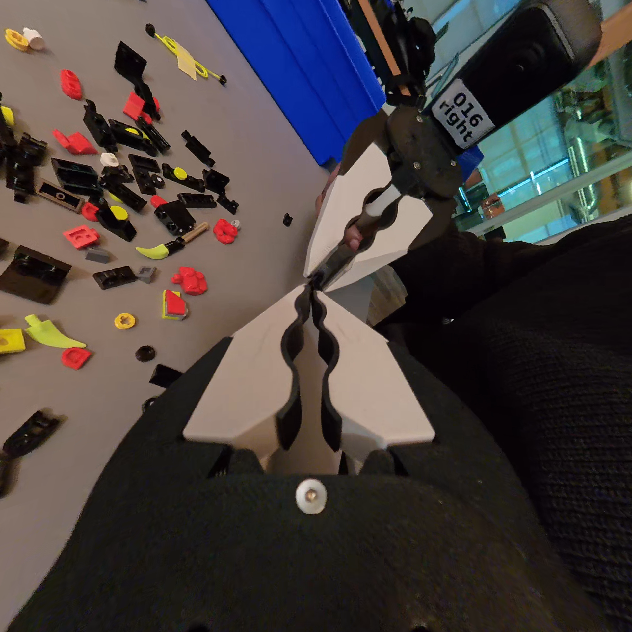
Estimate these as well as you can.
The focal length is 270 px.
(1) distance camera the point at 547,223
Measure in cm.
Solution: Around 409 cm.
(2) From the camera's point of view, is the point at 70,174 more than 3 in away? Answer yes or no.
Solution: Yes.
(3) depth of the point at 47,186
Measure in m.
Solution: Around 0.12 m.
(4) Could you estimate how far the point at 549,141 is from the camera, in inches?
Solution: Around 175 in.
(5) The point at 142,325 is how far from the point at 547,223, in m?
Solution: Around 5.58 m.
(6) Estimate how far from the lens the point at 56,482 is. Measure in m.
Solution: Around 0.09 m.
